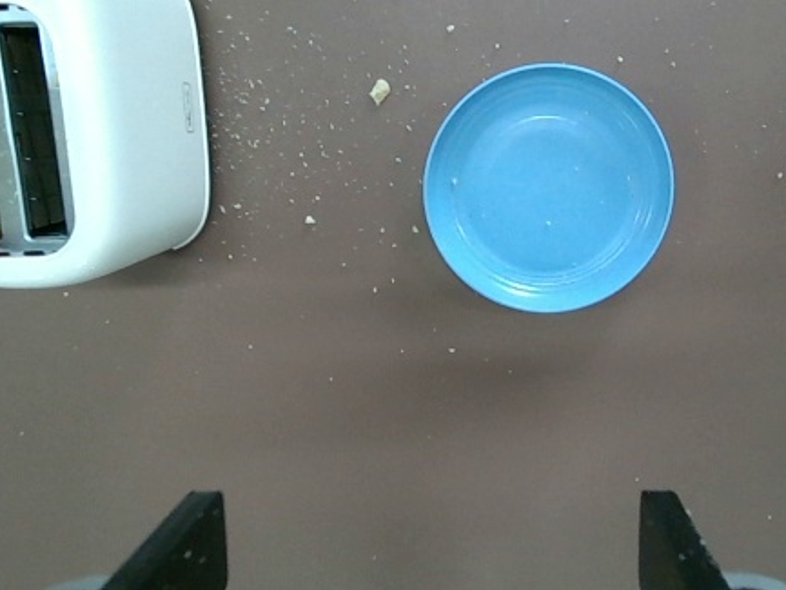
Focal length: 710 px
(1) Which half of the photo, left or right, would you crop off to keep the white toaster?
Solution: Right.
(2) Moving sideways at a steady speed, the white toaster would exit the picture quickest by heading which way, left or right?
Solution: Left.
